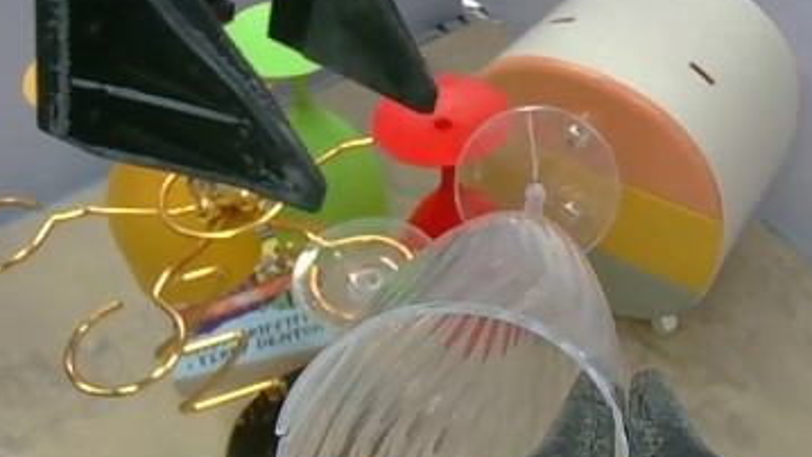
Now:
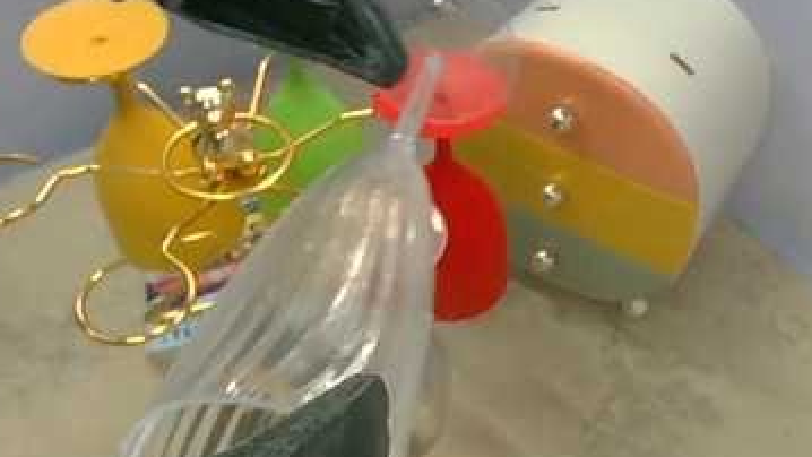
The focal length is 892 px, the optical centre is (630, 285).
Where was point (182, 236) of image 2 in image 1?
[180, 275]
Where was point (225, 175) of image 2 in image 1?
[222, 212]
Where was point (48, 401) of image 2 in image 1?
[79, 430]
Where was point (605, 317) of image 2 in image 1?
[633, 335]
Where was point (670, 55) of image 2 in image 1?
[690, 65]
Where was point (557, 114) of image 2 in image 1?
[573, 130]
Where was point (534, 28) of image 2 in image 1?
[548, 42]
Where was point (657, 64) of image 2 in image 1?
[676, 75]
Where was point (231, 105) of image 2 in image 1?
hidden
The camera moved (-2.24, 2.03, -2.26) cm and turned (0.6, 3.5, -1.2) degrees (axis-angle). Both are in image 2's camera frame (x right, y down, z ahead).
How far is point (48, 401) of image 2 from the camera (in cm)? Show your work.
Match in image 1: (79, 430)
Lens distortion: too large to triangulate
Estimated depth ≈ 68.1 cm
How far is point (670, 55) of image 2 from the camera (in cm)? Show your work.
Match in image 1: (690, 65)
Lens distortion: small
Without the rotation = (690, 65) rotated by (-0.6, -3.5, 1.2) degrees = (640, 76)
Parallax in x = 640 - 670 = -30 px
Pixels from centre = 640 - 630 = 10 px
Depth = (focal length × move right - pixels from centre × move ahead) / parallax = (892 × (-2.24) - 10 × (-2.26)) / (-30) = (-1998.08 - (-22.6)) / (-30) = -1975.48 / (-30) = 65.8 cm
